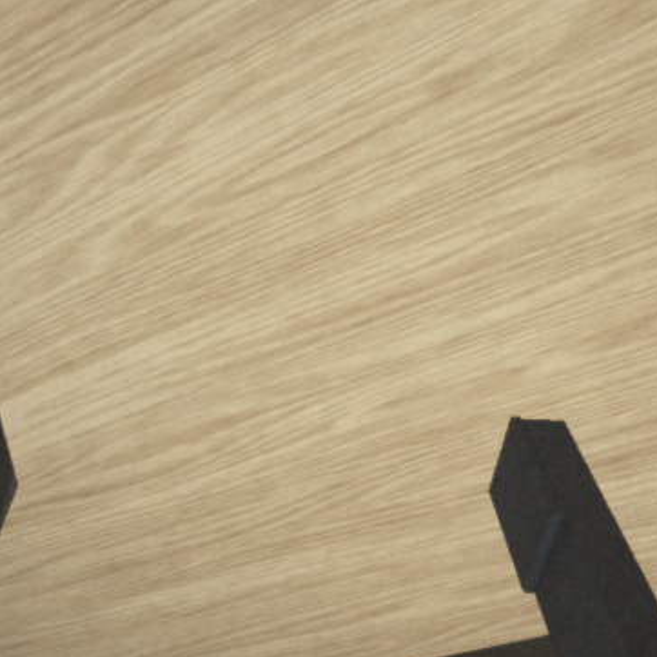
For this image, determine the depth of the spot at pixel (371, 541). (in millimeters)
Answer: about 636 millimeters
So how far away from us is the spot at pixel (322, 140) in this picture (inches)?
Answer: about 15.4 inches
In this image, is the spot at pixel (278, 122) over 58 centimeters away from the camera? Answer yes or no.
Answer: no
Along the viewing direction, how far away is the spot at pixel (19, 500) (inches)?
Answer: about 23.6 inches
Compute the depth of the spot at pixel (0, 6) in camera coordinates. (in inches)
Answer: about 13.3 inches
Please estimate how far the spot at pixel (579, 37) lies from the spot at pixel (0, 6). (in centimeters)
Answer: about 31.6 centimeters
